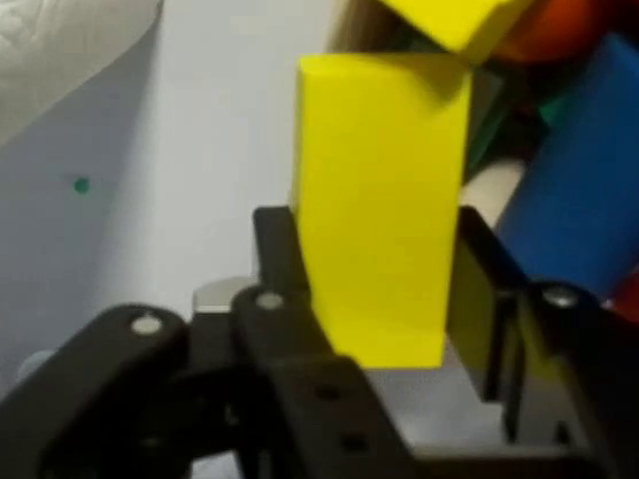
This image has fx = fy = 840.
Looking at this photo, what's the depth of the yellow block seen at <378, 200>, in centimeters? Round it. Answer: From the lens, the yellow block seen at <378, 200> is about 16 centimeters away.
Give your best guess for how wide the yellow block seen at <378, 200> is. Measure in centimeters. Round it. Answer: The yellow block seen at <378, 200> measures 3 centimeters across.
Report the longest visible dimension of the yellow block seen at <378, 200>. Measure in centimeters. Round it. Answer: The overall length of the yellow block seen at <378, 200> works out to 6 centimeters.
